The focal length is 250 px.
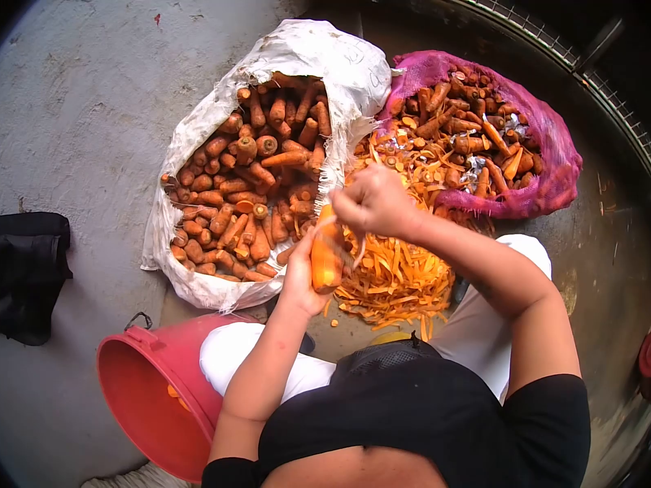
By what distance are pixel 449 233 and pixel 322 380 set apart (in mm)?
334

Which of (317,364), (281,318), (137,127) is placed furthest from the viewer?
(137,127)

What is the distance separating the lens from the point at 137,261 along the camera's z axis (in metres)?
0.750

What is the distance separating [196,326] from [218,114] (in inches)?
24.47

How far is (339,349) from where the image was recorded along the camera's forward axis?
83.1 cm

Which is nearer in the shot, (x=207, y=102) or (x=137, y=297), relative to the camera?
(x=207, y=102)

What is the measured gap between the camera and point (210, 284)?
73.5cm

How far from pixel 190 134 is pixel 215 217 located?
29.6 cm

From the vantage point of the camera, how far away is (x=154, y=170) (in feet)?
2.265

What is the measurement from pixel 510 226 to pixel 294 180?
815 millimetres

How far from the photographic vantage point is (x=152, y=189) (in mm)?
717

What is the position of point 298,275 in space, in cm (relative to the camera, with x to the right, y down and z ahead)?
(-3.4, 4.0, 31.4)

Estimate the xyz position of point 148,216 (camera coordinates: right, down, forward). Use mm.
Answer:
(-644, -108, 736)

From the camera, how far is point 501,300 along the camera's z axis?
243 millimetres

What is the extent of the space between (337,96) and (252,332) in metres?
0.602

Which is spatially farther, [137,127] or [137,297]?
[137,297]

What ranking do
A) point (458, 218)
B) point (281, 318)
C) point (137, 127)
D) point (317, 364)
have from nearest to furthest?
point (281, 318) < point (317, 364) < point (137, 127) < point (458, 218)

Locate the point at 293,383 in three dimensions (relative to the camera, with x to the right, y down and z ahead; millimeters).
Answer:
(-55, 241, 381)

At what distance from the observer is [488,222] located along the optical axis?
74.4 cm

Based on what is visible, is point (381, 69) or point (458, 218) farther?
point (458, 218)

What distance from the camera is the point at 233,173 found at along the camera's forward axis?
78.7cm

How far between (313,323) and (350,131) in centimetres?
65.5

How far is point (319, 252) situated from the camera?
328 millimetres
